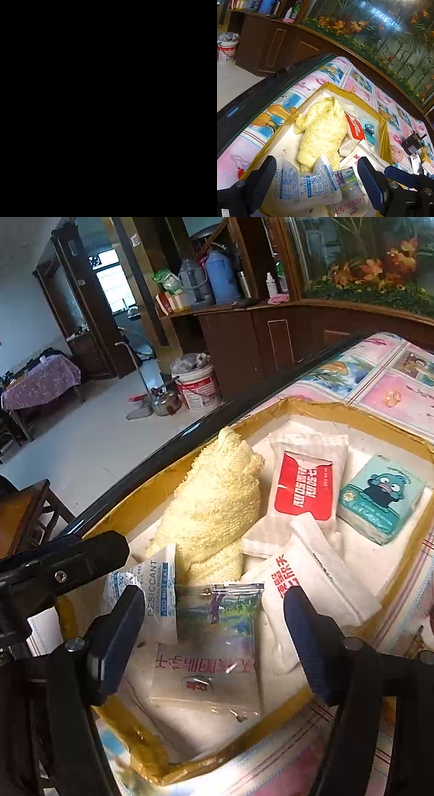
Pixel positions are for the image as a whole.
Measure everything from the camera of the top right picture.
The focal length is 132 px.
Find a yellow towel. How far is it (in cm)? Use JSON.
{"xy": [322, 131], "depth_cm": 18.3}
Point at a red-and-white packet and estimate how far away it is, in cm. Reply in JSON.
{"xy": [355, 129], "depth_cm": 23.5}
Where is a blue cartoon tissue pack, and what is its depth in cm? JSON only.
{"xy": [370, 132], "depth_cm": 28.2}
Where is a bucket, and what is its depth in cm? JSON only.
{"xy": [227, 50], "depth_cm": 117.8}
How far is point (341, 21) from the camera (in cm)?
100.0
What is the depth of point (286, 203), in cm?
12.8
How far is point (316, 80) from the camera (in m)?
0.348
